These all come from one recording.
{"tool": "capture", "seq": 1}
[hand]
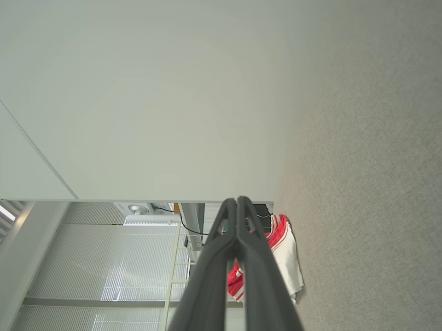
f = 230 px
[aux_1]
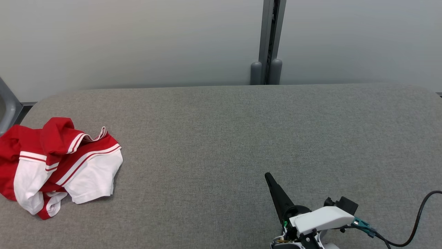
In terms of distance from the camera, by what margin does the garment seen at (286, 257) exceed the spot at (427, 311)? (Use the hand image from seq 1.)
roughly 24.7 centimeters
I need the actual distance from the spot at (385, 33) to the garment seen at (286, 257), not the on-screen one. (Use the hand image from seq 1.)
roughly 33.5 centimeters
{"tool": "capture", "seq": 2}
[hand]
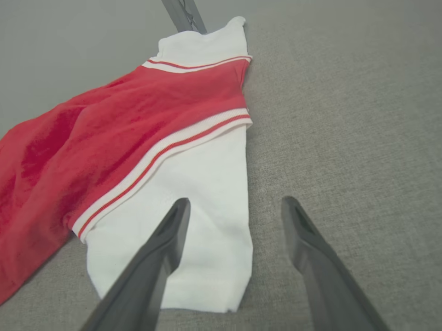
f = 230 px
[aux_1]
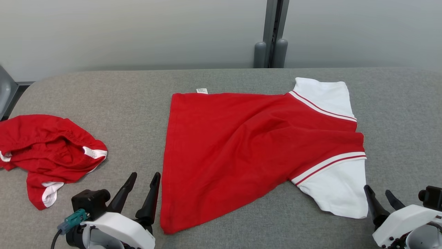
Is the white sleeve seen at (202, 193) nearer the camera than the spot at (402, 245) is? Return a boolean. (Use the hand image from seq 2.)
false
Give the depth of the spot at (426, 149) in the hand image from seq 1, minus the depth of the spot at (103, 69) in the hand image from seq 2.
-50.0 centimeters
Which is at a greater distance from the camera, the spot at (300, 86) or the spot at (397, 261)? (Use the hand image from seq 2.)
the spot at (300, 86)
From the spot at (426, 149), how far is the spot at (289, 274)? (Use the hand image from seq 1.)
roughly 28.8 centimeters
